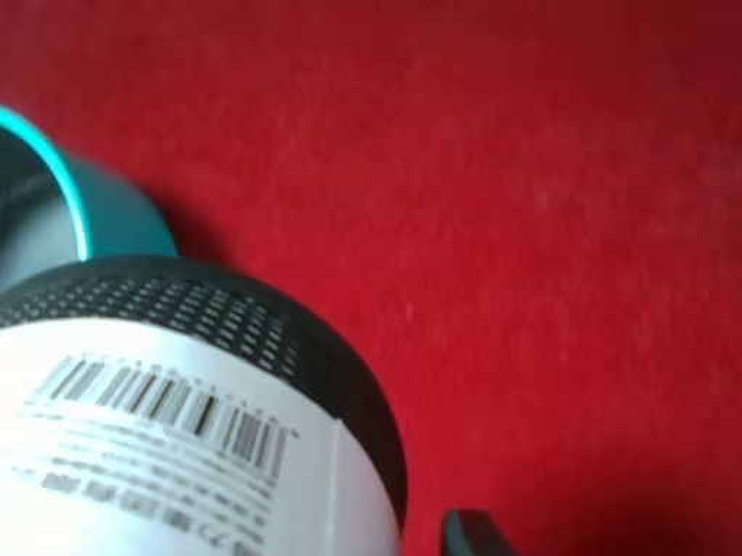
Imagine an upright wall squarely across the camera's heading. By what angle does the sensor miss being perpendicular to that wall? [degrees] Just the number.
20
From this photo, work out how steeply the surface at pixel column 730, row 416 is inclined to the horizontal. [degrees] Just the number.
0
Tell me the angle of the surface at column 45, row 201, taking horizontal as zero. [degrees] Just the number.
7
